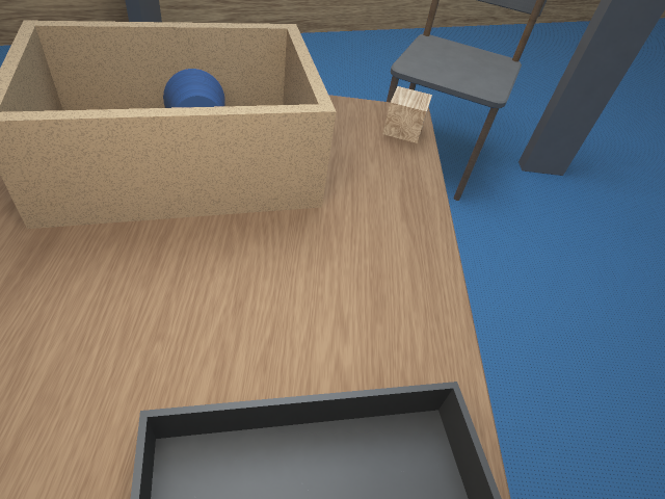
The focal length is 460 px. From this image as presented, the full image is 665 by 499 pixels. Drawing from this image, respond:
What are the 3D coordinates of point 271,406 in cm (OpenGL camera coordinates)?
(-4.2, -10.8, -31.6)

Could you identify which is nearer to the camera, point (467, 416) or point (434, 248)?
point (467, 416)

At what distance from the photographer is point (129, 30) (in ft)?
1.666

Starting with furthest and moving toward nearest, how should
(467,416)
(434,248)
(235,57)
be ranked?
(235,57)
(434,248)
(467,416)

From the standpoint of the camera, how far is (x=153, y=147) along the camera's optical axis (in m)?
0.413

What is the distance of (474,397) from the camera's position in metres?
0.384

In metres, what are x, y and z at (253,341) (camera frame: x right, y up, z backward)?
(-0.068, -0.079, -0.392)

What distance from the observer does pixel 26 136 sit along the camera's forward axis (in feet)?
1.236

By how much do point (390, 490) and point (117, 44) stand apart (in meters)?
0.526

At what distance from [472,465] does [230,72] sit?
498 mm

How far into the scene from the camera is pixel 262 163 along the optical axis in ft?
1.497

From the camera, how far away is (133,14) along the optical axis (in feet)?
7.598

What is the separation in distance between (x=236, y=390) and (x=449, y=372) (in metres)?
0.178

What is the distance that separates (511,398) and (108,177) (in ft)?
4.276

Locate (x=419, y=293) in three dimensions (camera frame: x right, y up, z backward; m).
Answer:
(0.084, -0.043, -0.452)

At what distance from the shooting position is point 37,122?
1.215ft

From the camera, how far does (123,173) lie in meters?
0.425

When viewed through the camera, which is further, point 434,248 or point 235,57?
point 235,57

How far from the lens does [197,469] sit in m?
0.314

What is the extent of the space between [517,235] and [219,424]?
5.794 feet

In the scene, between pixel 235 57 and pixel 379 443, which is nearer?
pixel 379 443

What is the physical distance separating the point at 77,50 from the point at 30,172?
19.0cm

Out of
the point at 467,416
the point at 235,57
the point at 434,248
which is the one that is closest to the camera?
the point at 467,416
